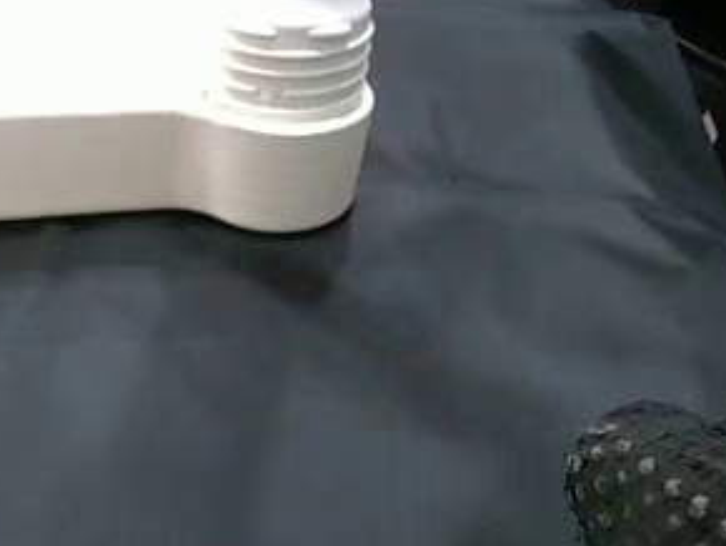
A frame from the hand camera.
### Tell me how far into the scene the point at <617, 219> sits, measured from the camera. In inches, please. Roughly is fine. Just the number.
14

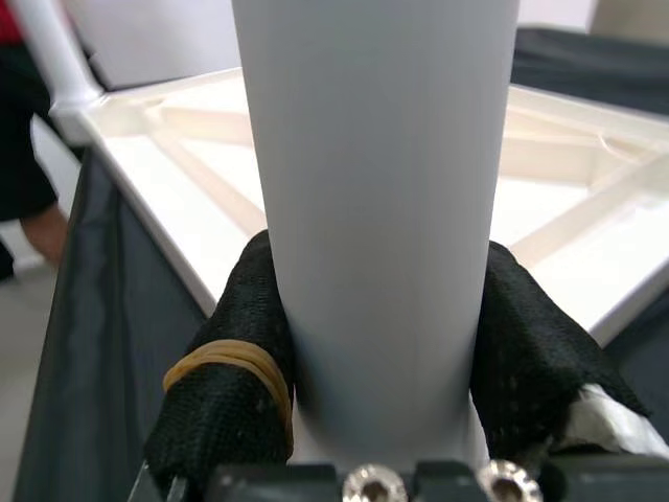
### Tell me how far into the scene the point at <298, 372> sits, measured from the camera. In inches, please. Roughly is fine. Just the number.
3

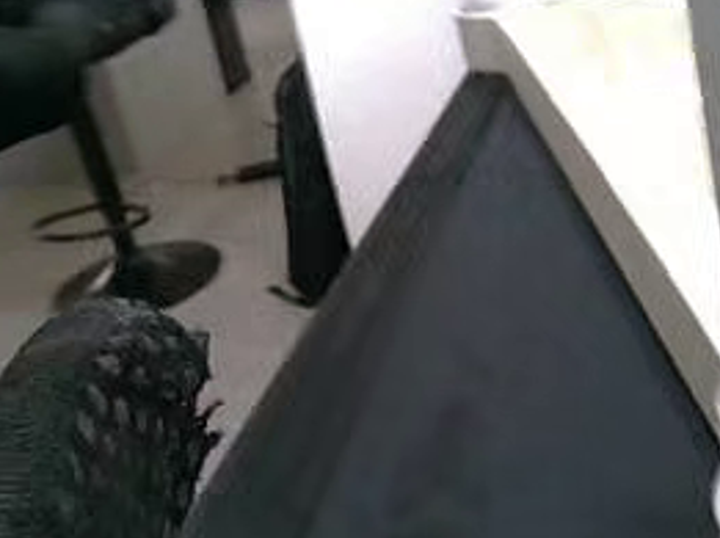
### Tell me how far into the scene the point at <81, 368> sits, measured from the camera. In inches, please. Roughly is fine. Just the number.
3

